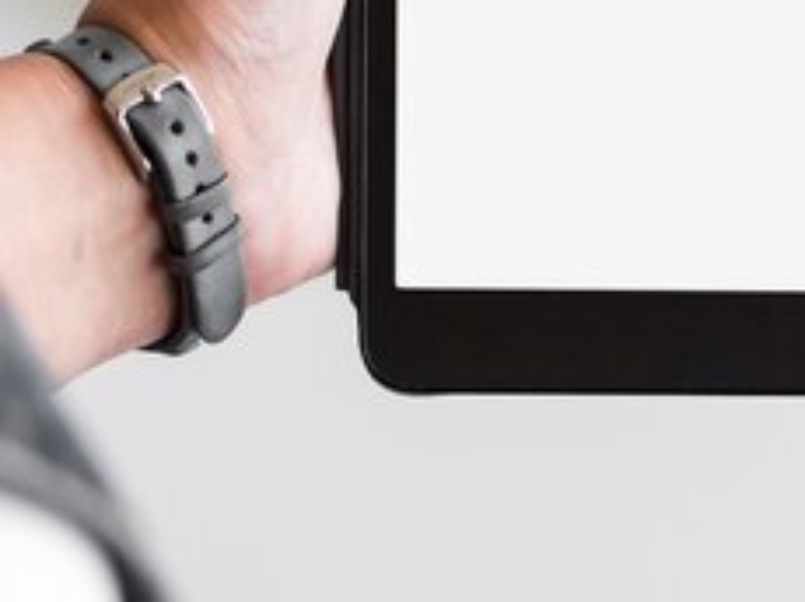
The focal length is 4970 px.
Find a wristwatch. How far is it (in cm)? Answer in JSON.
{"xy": [169, 176], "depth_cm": 95.0}
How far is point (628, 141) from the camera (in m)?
0.951
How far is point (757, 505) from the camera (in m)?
1.042
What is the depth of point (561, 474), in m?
1.050
